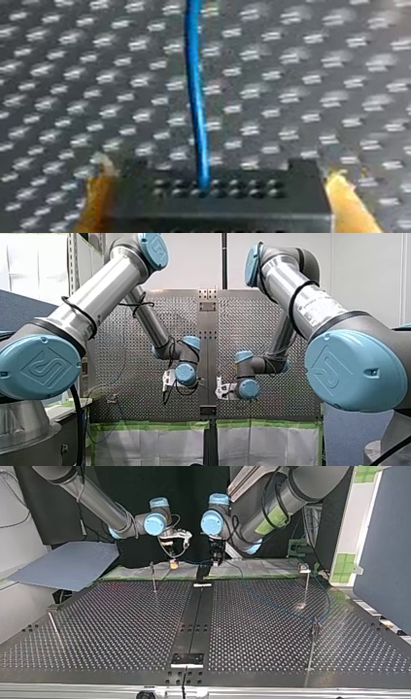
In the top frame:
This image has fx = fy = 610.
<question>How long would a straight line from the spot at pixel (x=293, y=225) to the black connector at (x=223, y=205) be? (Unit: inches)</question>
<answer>0.5</answer>
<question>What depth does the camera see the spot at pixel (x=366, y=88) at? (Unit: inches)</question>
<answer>11.5</answer>
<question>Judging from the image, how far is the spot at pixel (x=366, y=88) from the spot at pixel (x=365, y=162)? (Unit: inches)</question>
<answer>1.5</answer>
